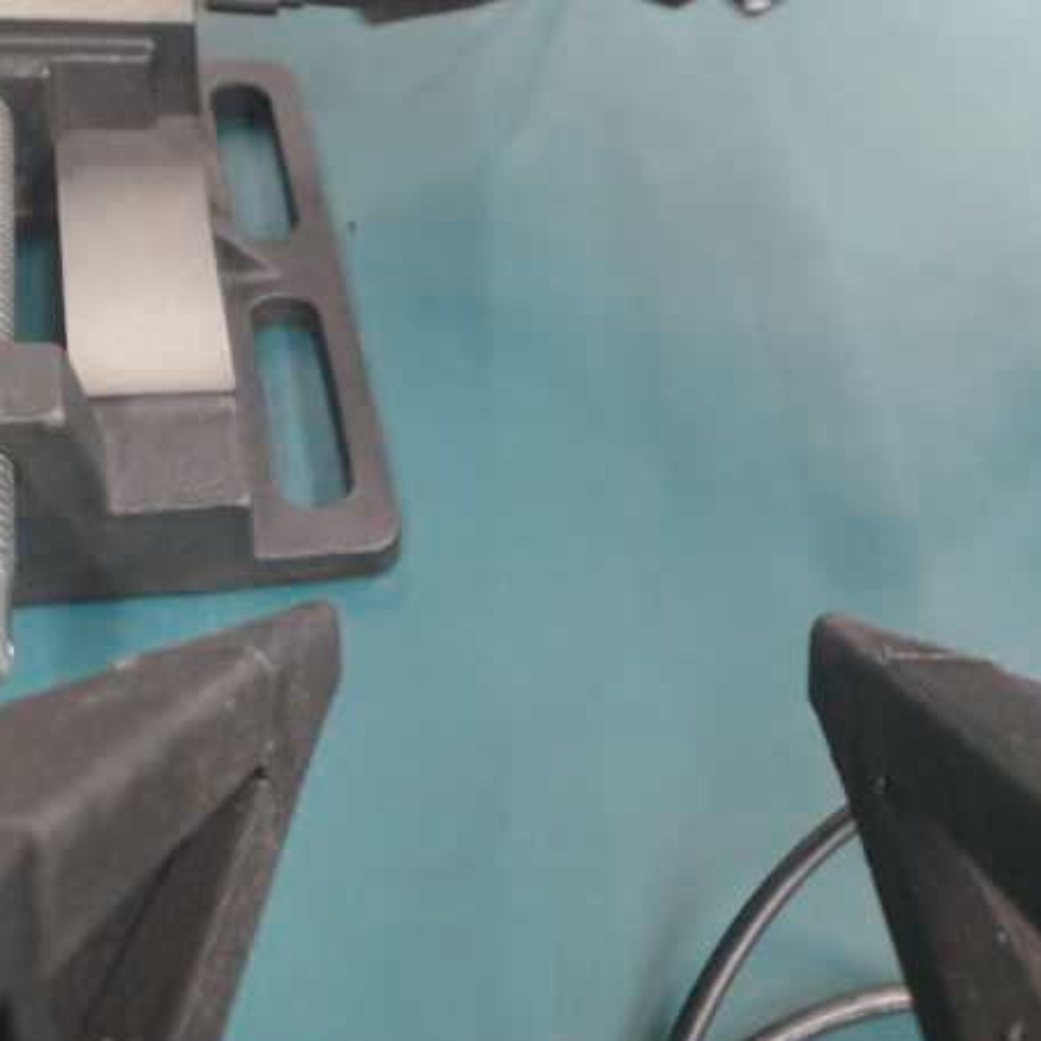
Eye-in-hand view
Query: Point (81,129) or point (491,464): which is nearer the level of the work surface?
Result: Point (491,464)
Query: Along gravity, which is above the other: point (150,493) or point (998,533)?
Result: Point (150,493)
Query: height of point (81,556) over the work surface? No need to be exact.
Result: 15 millimeters
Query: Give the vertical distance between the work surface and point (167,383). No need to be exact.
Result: 31 millimeters
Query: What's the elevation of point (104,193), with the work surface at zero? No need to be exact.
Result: 32 millimeters
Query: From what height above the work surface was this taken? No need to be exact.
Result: 259 millimeters
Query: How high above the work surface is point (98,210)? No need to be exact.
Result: 31 millimeters
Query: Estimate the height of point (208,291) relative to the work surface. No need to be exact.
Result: 31 millimeters
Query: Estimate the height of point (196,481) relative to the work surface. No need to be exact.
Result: 28 millimeters
